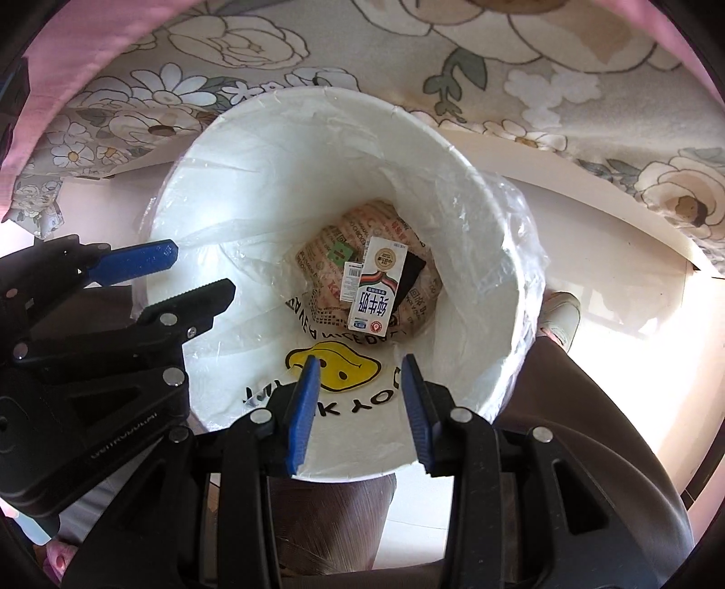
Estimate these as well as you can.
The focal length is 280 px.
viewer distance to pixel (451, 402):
8.5 centimeters
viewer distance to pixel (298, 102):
13.5 centimeters
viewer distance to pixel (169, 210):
16.7 centimeters
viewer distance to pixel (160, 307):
9.0 centimeters
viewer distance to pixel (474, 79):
7.6 centimeters
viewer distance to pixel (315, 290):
40.5 centimeters
